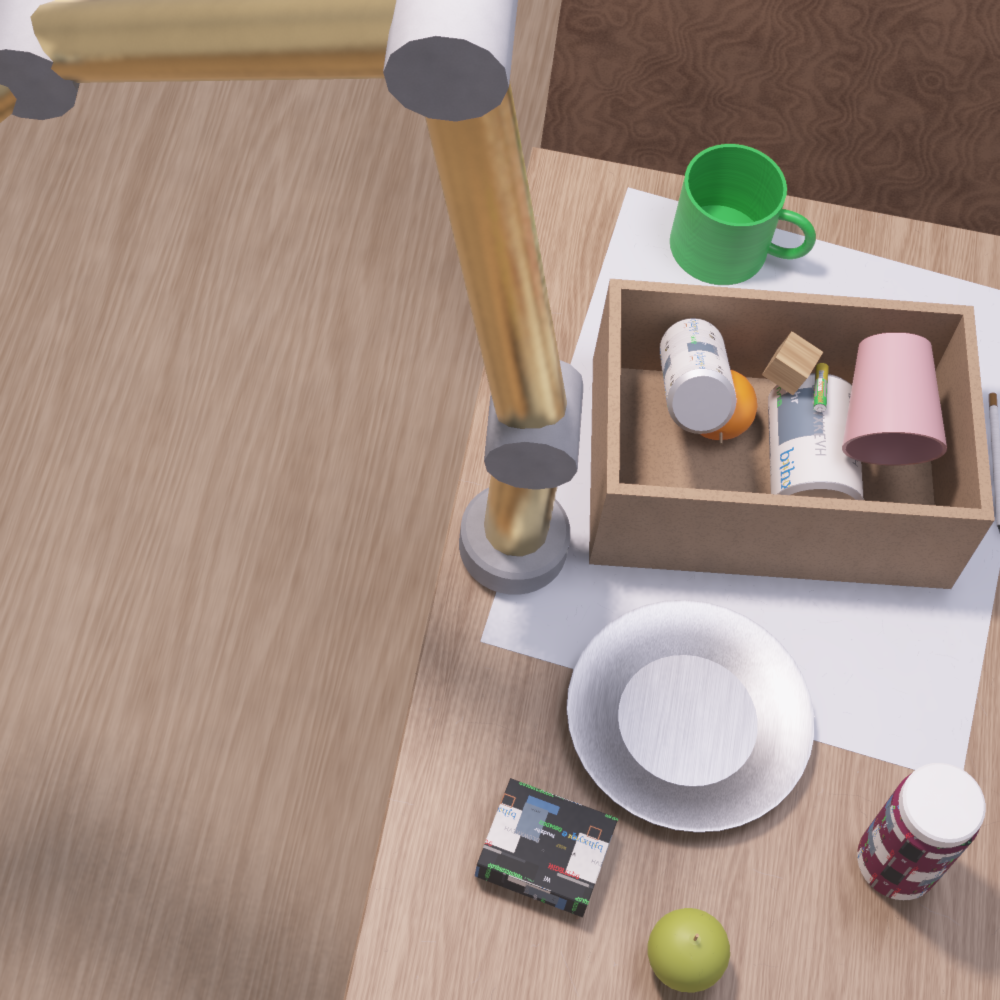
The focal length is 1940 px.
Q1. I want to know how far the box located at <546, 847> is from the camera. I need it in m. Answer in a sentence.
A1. The distance between the camera and the box located at <546, 847> comes out to 1.43 meters.

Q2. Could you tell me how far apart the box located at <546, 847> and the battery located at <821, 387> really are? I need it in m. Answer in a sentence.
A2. In the real scene, the box located at <546, 847> and the battery located at <821, 387> are separated by 0.44 meters, point to point.

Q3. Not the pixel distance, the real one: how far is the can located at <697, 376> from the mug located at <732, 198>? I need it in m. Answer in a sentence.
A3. The straight-line distance between the can located at <697, 376> and the mug located at <732, 198> is 0.34 meters.

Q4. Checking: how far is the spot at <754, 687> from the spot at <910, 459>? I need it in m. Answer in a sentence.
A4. The spot at <910, 459> lies at a distance from the spot at <754, 687> of about 0.23 meters.

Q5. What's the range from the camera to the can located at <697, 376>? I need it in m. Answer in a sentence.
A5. The can located at <697, 376> has a depth from the camera of 1.47 meters.

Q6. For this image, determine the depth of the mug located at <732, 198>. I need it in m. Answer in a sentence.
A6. As far as I can tell, the mug located at <732, 198> is 1.75 meters from the camera.

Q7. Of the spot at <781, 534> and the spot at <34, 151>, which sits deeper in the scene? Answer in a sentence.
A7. Of the spot at <781, 534> and the spot at <34, 151>, the one sitting further away is the spot at <34, 151>.

